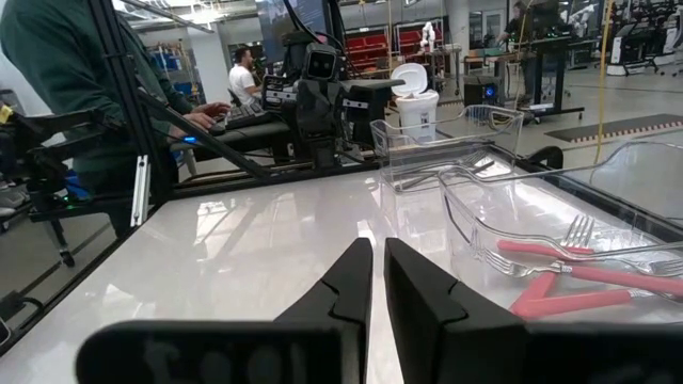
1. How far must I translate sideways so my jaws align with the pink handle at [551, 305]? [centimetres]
right 17.3 cm
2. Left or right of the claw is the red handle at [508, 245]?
right
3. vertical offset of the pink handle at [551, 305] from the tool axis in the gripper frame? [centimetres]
down 14.6 cm
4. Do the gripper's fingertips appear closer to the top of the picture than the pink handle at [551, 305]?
yes
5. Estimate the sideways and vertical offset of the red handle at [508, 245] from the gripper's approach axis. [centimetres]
right 17.4 cm / down 13.7 cm
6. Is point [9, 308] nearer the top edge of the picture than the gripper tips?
no
